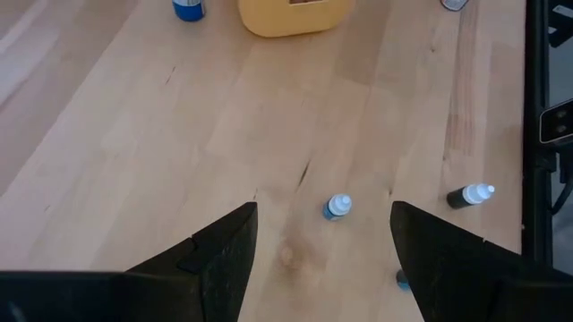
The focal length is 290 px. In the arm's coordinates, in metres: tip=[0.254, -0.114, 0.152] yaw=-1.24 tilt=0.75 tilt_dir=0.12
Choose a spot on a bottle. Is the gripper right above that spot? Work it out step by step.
Bottle: pixel (474, 193)
Going straight down, the gripper lands at: (267, 252)
Offset right in the image ~ 0.180 m
Offset up in the image ~ 0.048 m
Image right, in the arm's axes = (cos(yaw), sin(yaw)) = (cos(-1.24), sin(-1.24)) = (0.325, -0.946)
Image up, in the arm's axes = (-sin(yaw), cos(yaw)) = (0.946, 0.325)
Move = offset right * image right + offset up * image up = 0.180 * (0.325, -0.946) + 0.048 * (0.946, 0.325) = (0.104, -0.155) m
Target = tip + move = (0.254, -0.114) + (0.104, -0.155) = (0.358, -0.269) m
Distance to move = sqrt(0.104**2 + (-0.155)**2) = 0.187 m
Lined up (within 0.02 m)? 0.187 >= 0.02, so no
